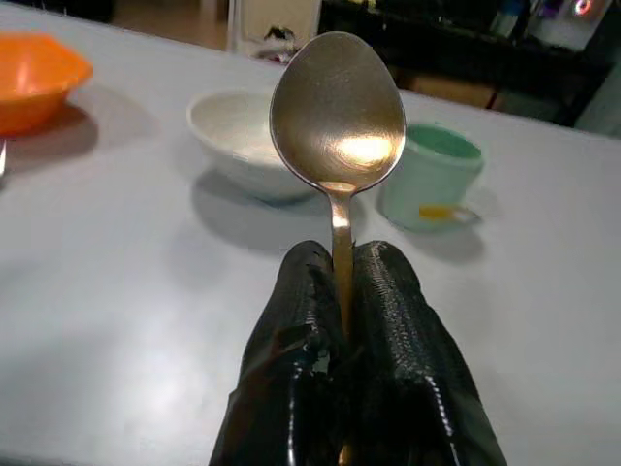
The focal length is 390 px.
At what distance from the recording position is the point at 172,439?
191 mm

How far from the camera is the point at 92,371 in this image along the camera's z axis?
0.211m

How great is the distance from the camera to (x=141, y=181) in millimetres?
353

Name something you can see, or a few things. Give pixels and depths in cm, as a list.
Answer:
- gold spoon [338, 121]: 12.5 cm

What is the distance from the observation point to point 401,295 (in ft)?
0.233

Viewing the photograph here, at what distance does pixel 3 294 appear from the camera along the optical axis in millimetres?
238

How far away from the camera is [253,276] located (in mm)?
287

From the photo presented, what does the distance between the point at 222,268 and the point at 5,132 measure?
0.840 feet

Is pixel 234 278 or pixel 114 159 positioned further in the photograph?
pixel 114 159

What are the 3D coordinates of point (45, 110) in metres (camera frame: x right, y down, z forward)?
(-0.244, -0.109, 0.358)

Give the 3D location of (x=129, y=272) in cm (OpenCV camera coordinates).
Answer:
(-12.5, 3.0, 26.9)

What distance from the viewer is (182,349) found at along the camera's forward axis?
231 millimetres

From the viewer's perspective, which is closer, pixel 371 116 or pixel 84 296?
pixel 371 116

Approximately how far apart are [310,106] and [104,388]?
18.1 centimetres

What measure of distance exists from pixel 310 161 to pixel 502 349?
0.226 metres

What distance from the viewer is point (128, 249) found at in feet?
0.939

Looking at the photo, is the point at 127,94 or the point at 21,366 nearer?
the point at 21,366

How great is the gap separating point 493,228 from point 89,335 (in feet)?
1.176
